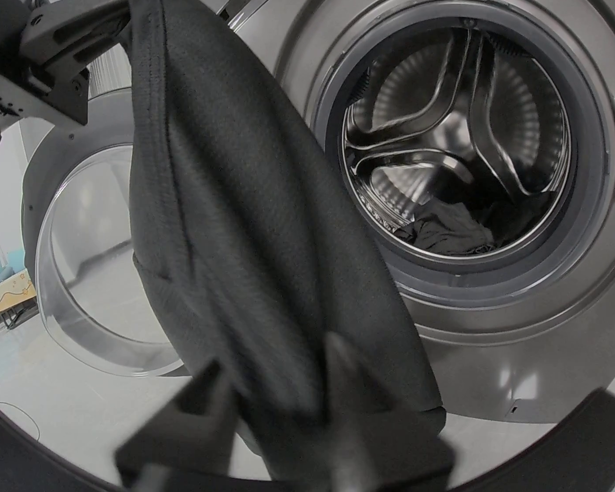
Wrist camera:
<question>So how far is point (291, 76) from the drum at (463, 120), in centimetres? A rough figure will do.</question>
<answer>36</answer>
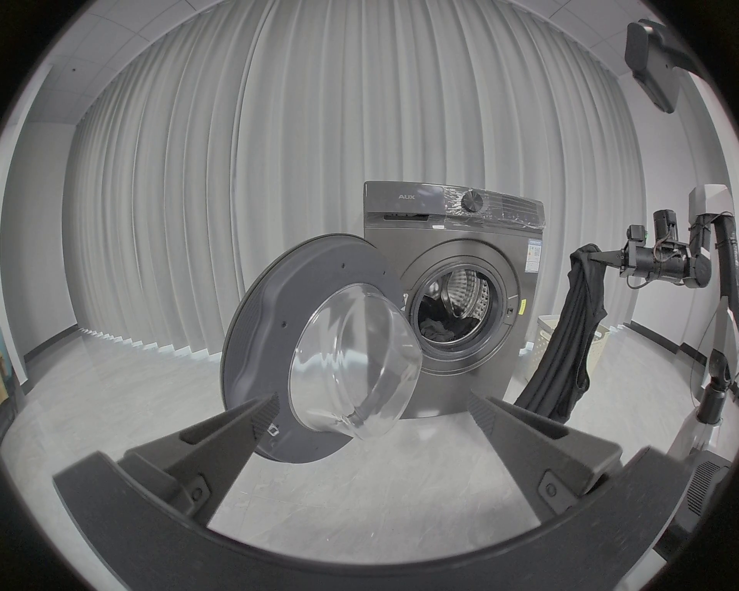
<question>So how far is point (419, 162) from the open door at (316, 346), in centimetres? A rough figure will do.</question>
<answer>106</answer>
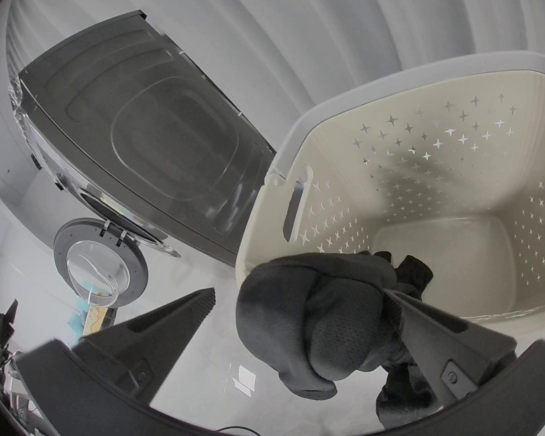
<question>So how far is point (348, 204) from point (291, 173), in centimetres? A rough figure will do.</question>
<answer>17</answer>
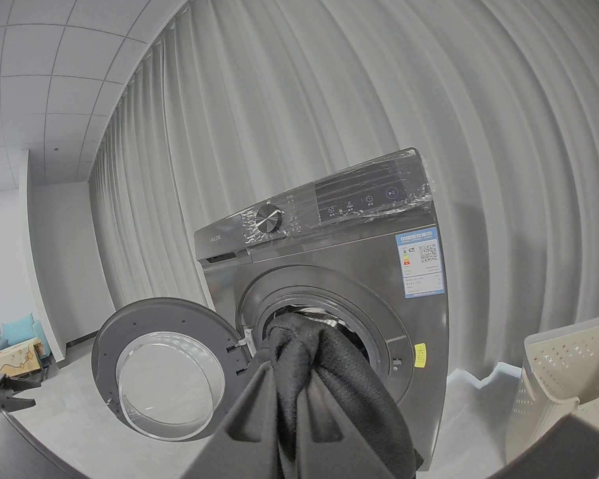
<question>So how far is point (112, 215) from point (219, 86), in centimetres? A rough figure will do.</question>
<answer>226</answer>
